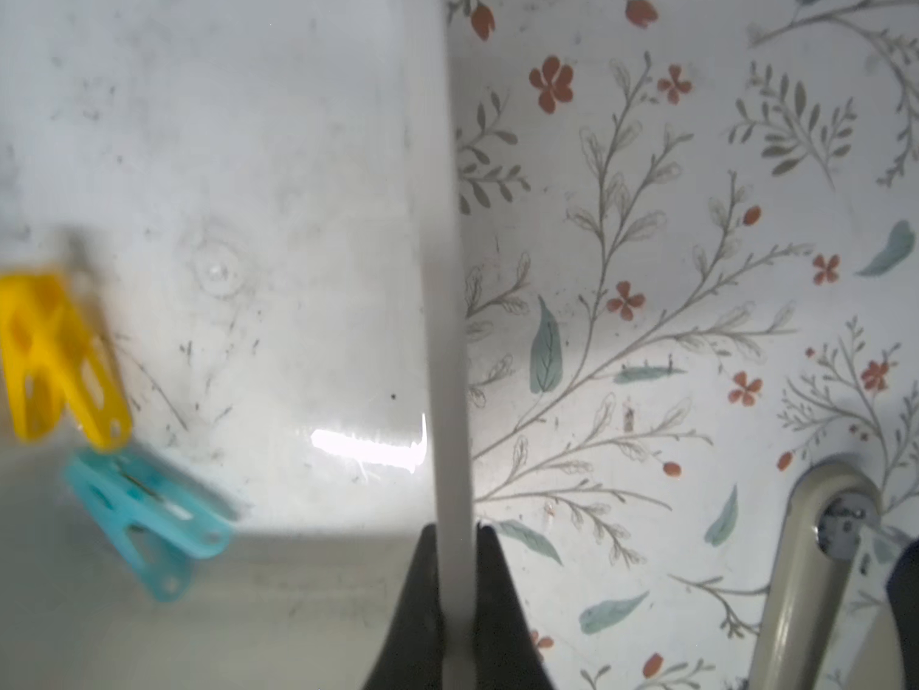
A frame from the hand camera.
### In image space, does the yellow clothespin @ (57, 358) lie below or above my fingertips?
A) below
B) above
B) above

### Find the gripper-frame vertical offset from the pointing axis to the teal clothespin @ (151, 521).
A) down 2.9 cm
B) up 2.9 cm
A) down 2.9 cm

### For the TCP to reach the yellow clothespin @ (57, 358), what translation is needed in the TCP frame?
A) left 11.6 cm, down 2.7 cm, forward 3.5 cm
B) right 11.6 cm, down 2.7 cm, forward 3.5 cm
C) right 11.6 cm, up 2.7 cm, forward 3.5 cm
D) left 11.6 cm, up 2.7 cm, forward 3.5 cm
D) left 11.6 cm, up 2.7 cm, forward 3.5 cm

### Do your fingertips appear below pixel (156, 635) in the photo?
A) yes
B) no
B) no

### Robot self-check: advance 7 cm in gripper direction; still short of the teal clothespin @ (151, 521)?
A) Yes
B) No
B) No

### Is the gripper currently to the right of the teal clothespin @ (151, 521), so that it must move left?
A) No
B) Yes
B) Yes

